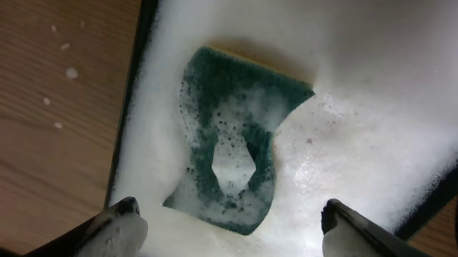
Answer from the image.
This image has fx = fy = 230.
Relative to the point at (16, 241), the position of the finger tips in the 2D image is higher.
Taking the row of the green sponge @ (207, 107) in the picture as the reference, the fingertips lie below it.
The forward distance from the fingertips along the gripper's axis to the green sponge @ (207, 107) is 5.6 centimetres.
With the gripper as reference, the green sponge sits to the left.
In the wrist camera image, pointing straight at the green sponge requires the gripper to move up.
